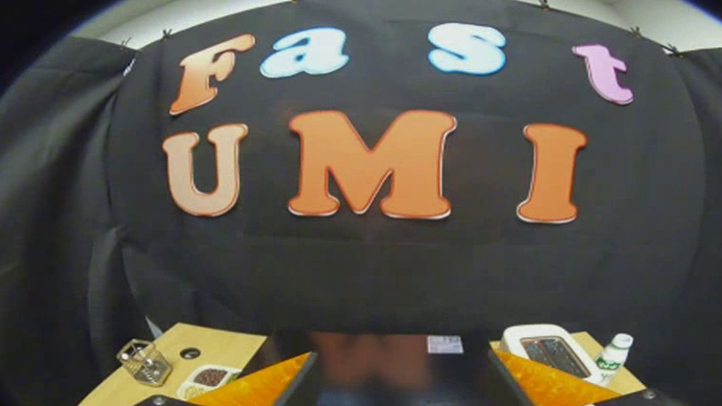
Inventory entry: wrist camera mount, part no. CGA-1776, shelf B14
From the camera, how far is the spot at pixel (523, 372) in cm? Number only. 9.9
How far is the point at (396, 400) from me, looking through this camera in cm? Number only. 29.3
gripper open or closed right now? Open, fingers apart
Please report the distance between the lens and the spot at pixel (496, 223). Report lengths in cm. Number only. 63.8
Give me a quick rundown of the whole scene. A wide-angle view faces a dark cloth backdrop with large cut-out letters reading "Fast UMI". Below it are light wood surfaces on the left and right with a dark area between them, holding a clear container, a small tray of dark contents, a white-framed item and a white bottle with green markings. Two orange-topped gripper fingers come in from the bottom edge.
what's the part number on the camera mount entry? CGA-1776
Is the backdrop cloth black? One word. Yes
